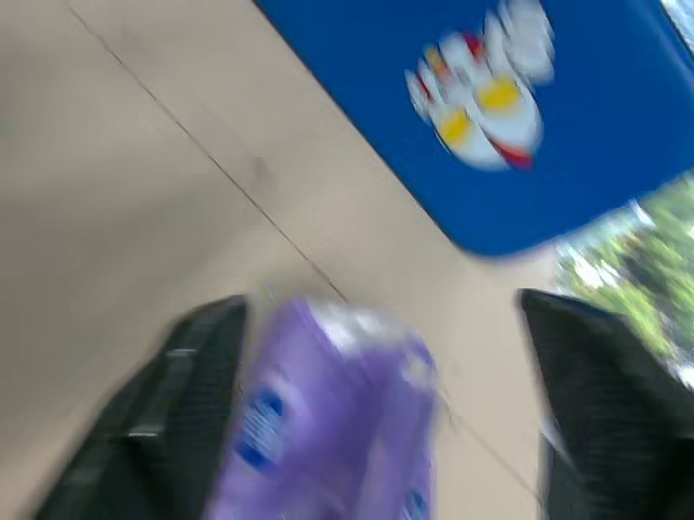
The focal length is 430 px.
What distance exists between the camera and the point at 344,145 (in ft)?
0.960

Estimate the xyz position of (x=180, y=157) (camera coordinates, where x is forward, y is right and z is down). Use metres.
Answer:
(0.195, -0.074, -0.047)

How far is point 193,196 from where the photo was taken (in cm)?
18.9

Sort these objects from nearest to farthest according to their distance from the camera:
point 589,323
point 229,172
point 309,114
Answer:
point 589,323 < point 229,172 < point 309,114

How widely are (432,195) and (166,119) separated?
0.627ft

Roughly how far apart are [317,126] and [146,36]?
110 mm

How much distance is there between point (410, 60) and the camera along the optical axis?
269 mm

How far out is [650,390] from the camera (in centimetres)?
6.3

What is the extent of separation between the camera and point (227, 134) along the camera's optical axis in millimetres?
221

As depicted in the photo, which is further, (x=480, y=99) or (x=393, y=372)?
(x=480, y=99)

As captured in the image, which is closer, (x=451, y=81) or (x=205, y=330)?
(x=205, y=330)

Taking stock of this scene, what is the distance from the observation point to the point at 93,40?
0.196 metres

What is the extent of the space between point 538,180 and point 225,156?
19.6 centimetres

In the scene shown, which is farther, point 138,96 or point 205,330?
point 138,96

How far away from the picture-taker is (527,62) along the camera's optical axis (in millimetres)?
241

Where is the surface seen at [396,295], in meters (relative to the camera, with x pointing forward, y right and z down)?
(0.253, 0.033, 0.021)

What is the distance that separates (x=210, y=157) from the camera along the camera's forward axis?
20.7 cm

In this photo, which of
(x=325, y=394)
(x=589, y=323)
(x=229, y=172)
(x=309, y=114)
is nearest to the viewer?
(x=589, y=323)

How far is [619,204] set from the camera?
26.2 cm

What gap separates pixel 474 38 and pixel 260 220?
16.4cm

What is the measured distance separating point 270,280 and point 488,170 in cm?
17.3

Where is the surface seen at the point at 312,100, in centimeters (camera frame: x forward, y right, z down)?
(29.3, -1.9, -11.0)

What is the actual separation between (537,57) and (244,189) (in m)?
0.179
